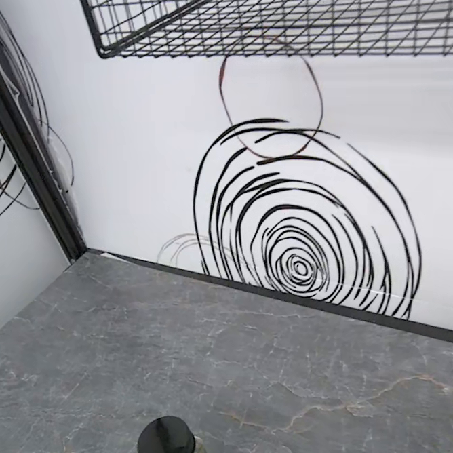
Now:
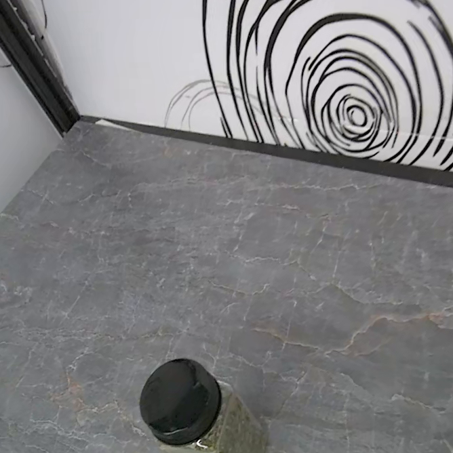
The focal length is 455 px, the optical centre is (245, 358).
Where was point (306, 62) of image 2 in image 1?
[265, 231]
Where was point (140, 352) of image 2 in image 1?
[127, 427]
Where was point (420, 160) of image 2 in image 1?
[345, 301]
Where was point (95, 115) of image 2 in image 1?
[101, 249]
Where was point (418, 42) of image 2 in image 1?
[339, 227]
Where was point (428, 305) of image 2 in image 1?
[346, 400]
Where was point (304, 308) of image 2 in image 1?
[258, 399]
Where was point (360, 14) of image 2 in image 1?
[301, 206]
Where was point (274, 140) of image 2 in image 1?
[240, 279]
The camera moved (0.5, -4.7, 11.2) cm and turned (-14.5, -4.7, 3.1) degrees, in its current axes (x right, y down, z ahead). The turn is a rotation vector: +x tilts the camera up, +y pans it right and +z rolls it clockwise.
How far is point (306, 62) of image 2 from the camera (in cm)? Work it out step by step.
Match in image 1: (265, 231)
Lens distortion: small, but non-square pixels can throw off triangulation
Estimated depth ≈ 41.5 cm
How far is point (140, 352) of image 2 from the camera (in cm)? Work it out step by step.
Match in image 1: (127, 427)
Lens distortion: small, but non-square pixels can throw off triangulation
Estimated depth ≈ 39.6 cm
